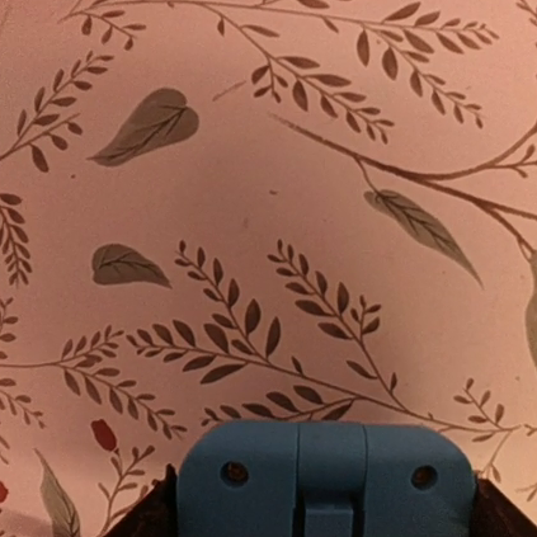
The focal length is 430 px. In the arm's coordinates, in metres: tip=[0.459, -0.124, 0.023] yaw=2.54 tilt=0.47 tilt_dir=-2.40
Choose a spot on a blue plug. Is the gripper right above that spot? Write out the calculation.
Blue plug: pixel (324, 507)
Spot straight below the gripper: (324, 504)
Gap right in the picture ≈ -0.001 m
Gap up in the picture ≈ 0.004 m
Picture right, in the arm's axes = (cos(yaw), sin(yaw)) = (cos(2.54), sin(2.54)) = (-0.824, 0.566)
Picture up, in the arm's axes = (-sin(yaw), cos(yaw)) = (-0.566, -0.824)
Move = gap right · picture right + gap up · picture up = -0.001 · (-0.824, 0.566) + 0.004 · (-0.566, -0.824) = (-0.001, -0.004) m
New position = tip + move = (0.459, -0.124) + (-0.001, -0.004) = (0.458, -0.128) m
Distance to move = √((-0.001)² + (-0.004)²) = 0.004 m
Lined up (within 0.02 m)? 0.004 < 0.02, so yes
